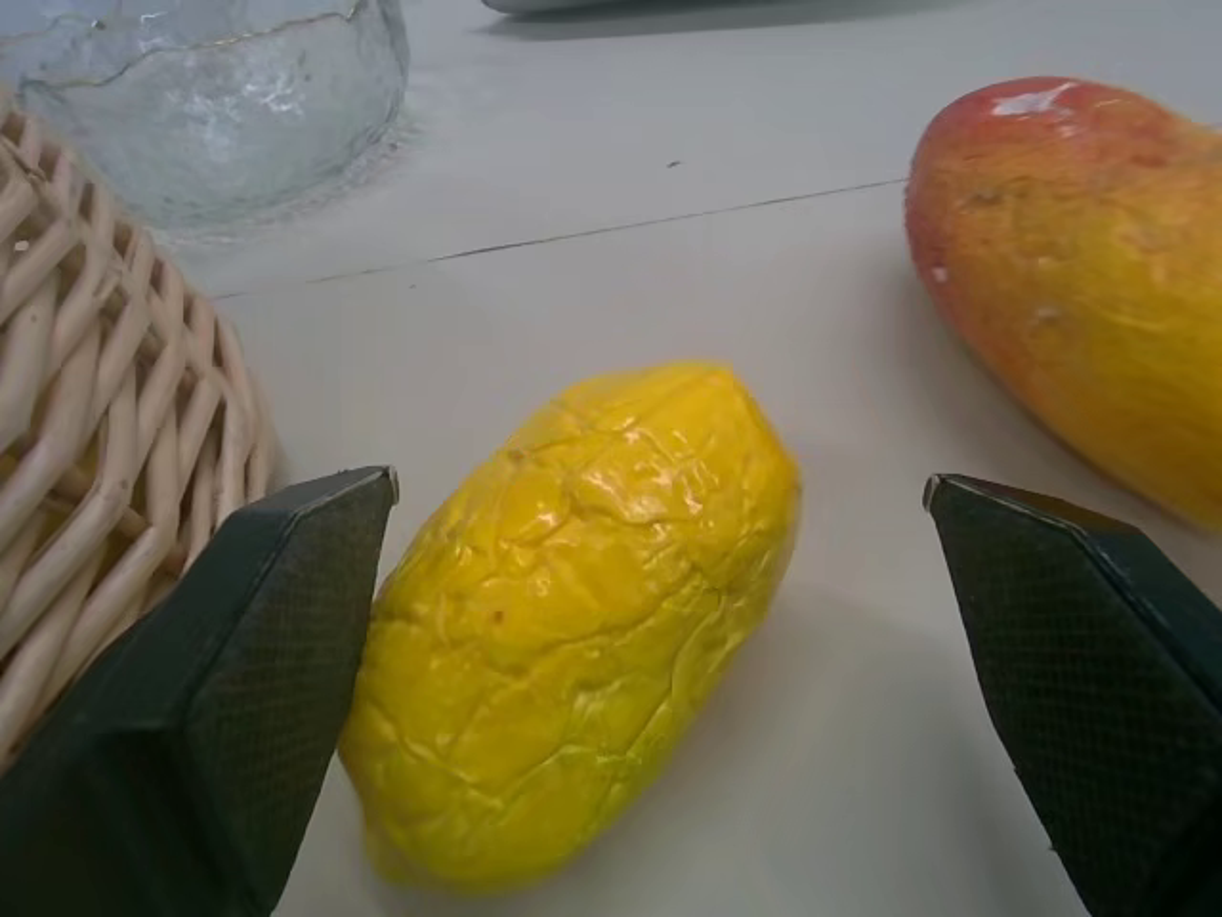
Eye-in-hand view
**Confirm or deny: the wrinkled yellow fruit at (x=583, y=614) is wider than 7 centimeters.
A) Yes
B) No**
B)

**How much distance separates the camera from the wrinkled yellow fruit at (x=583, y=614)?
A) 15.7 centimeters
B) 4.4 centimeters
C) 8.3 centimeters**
C)

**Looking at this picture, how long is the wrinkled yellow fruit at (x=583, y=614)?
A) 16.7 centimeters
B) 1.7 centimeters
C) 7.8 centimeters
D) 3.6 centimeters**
C)

